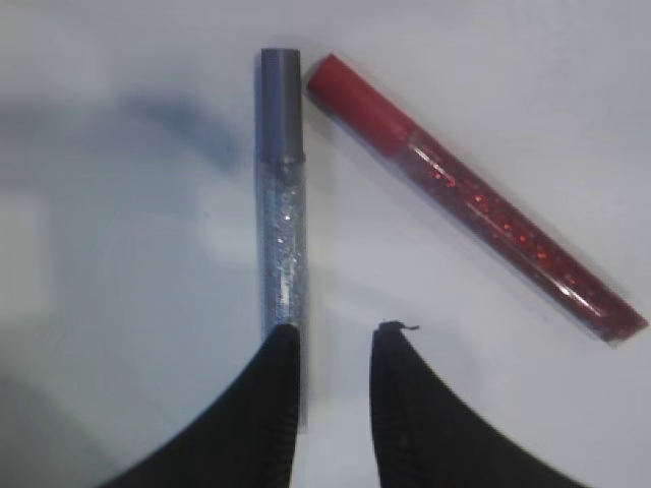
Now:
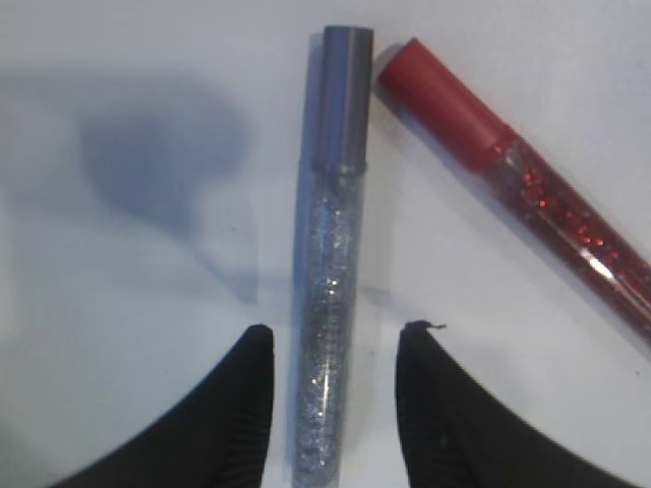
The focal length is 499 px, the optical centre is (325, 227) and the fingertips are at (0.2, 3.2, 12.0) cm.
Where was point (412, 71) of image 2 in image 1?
[332, 80]
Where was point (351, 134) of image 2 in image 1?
[288, 133]
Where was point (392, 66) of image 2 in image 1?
[317, 77]
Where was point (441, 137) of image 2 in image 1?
[360, 130]
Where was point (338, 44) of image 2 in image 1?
[271, 64]
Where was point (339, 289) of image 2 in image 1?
[290, 257]
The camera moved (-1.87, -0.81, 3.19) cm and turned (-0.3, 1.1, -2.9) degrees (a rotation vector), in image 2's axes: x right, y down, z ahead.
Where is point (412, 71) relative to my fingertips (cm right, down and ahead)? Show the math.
In image 1: (332, 80)
Lens distortion: small
With the camera's turn undone = (332, 80) rotated by (0.3, -1.1, 2.9) degrees = (330, 77)
Disparity in x = 330 - 412 = -82 px
Pixels from centre = 330 - 325 = 5 px
Depth = (focal length * move right - pixels from centre * move ahead) / disparity = (499 * (-1.87) - 5 * 3.19) / (-82) = (-933.13 - 15.95) / (-82) = -949.08 / (-82) = 11.6 cm
Right of the camera = (x - centre x) * depth / focal length = (412 - 325) * 11.6 / 499 = 2.0 cm
Down from the camera = (y - centre y) * depth / focal length = (71 - 227) * 11.6 / 499 = -3.6 cm
Offset = (right, down, depth) - fingertips = (2.0, -3.6, 11.6) - (0.2, 3.2, 12.0) = (1.8, -6.8, -0.4) cm
Between the fingers? no
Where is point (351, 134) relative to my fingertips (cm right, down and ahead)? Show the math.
In image 1: (288, 133)
Lens distortion: small
With the camera's turn undone = (288, 133) rotated by (0.3, -1.1, 2.9) degrees = (283, 128)
Disparity in x = 283 - 351 = -68 px
Pixels from centre = 283 - 325 = -42 px
Depth = (focal length * move right - pixels from centre * move ahead) / disparity = (499 * (-1.87) - (-42) * 3.19) / (-68) = (-933.13 - (-133.98)) / (-68) = -799.15 / (-68) = 11.8 cm
Right of the camera = (x - centre x) * depth / focal length = (351 - 325) * 11.8 / 499 = 0.6 cm
Down from the camera = (y - centre y) * depth / focal length = (134 - 227) * 11.8 / 499 = -2.2 cm
Offset = (right, down, depth) - fingertips = (0.6, -2.2, 11.8) - (0.2, 3.2, 12.0) = (0.4, -5.4, -0.2) cm
Between the fingers? no
